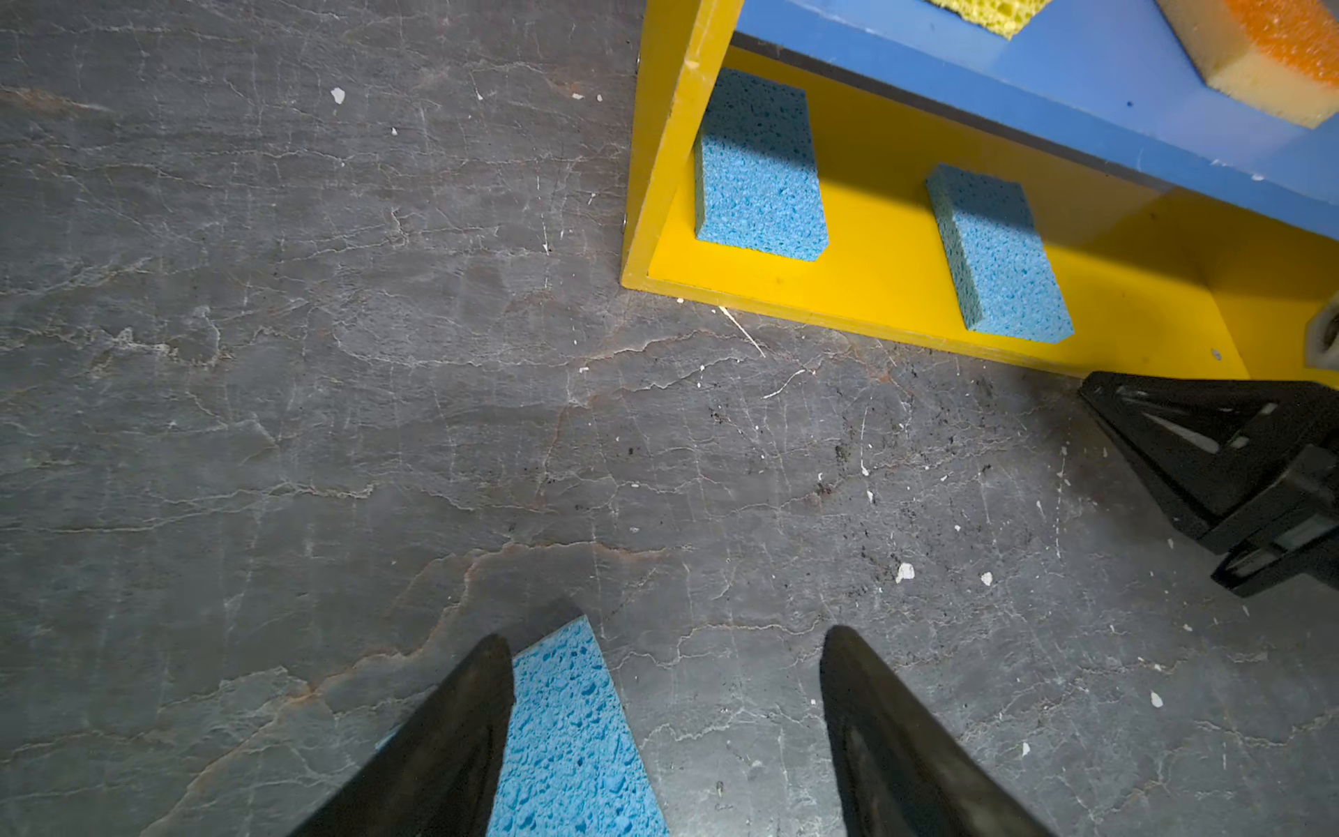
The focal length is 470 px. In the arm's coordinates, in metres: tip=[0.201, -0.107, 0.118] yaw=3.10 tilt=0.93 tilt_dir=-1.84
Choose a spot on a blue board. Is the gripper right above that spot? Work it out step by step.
Blue board: at (1090, 82)
Going straight down, the gripper lands at: (596, 647)
Error right in the image ≈ 0.147 m
Error up in the image ≈ 0.173 m
Image right, in the arm's axes = (cos(yaw), sin(yaw)) = (cos(3.10), sin(3.10)) = (-0.999, 0.042)
Image up, in the arm's axes = (-sin(yaw), cos(yaw)) = (-0.042, -0.999)
Move = error right * image right + error up * image up = 0.147 * (-0.999, 0.042) + 0.173 * (-0.042, -0.999) = (-0.154, -0.167) m
Goal = tip + move = (0.201, -0.107) + (-0.154, -0.167) = (0.047, -0.274) m
Length of the move = sqrt((-0.154)^2 + (-0.167)^2) = 0.227 m
Lined up (within 0.02 m)? 0.227 >= 0.02, so no
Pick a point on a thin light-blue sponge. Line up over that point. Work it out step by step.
Thin light-blue sponge: at (574, 786)
Going straight down, the gripper lands at: (596, 647)
Error right in the image ≈ -0.004 m
Error up in the image ≈ -0.040 m
Image right, in the arm's axes = (cos(yaw), sin(yaw)) = (cos(3.10), sin(3.10)) = (-0.999, 0.042)
Image up, in the arm's axes = (-sin(yaw), cos(yaw)) = (-0.042, -0.999)
Move = error right * image right + error up * image up = -0.004 * (-0.999, 0.042) + (-0.040) * (-0.042, -0.999) = (0.006, 0.040) m
Goal = tip + move = (0.201, -0.107) + (0.006, 0.040) = (0.207, -0.067) m
Length of the move = sqrt(0.006^2 + 0.040^2) = 0.040 m
Lined up already (within 0.02 m)? 0.040 >= 0.02, so no
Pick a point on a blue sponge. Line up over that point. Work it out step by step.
Blue sponge: at (1011, 300)
Going straight down, the gripper lands at: (596, 647)
Error right in the image ≈ 0.249 m
Error up in the image ≈ 0.182 m
Image right, in the arm's axes = (cos(yaw), sin(yaw)) = (cos(3.10), sin(3.10)) = (-0.999, 0.042)
Image up, in the arm's axes = (-sin(yaw), cos(yaw)) = (-0.042, -0.999)
Move = error right * image right + error up * image up = 0.249 * (-0.999, 0.042) + 0.182 * (-0.042, -0.999) = (-0.256, -0.171) m
Goal = tip + move = (0.201, -0.107) + (-0.256, -0.171) = (-0.055, -0.278) m
Length of the move = sqrt((-0.256)^2 + (-0.171)^2) = 0.308 m
Lined up already (within 0.02 m)? 0.308 >= 0.02, so no
